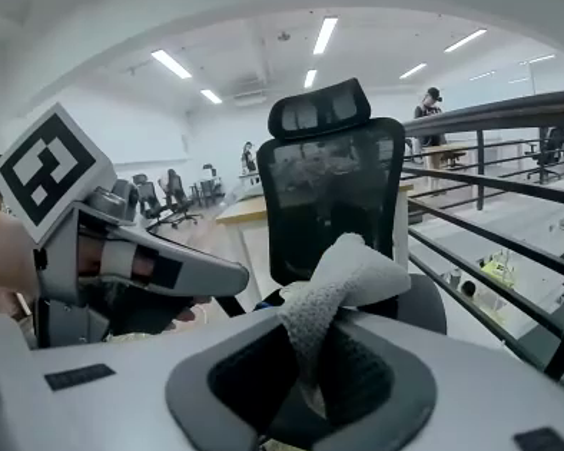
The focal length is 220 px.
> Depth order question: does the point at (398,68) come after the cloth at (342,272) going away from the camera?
yes
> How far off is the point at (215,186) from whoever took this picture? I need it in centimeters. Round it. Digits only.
561
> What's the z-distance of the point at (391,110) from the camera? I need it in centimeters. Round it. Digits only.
467
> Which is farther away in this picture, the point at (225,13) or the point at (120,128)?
point at (120,128)
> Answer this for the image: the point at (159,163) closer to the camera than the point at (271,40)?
no
